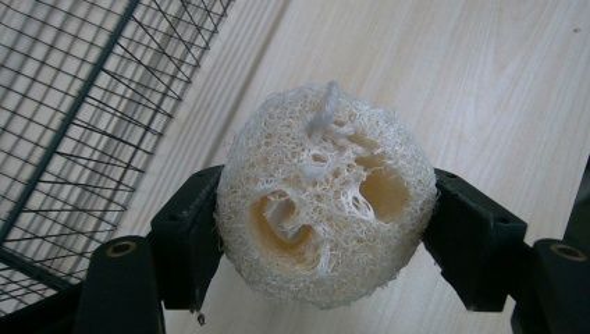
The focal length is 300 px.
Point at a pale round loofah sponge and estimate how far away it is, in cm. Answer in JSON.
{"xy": [326, 191], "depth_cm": 6.8}
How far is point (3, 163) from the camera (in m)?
0.20
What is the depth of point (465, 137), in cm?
19.3
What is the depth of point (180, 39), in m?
0.20
